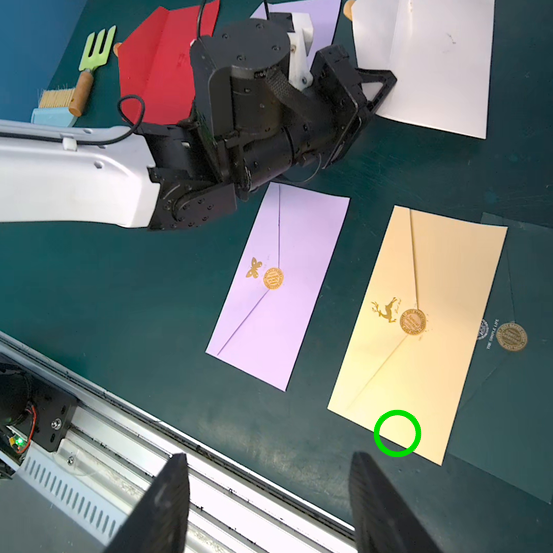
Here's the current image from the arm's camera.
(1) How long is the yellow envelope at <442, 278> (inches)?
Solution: 8.7 in
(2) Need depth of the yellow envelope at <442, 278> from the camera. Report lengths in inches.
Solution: 14.1 in
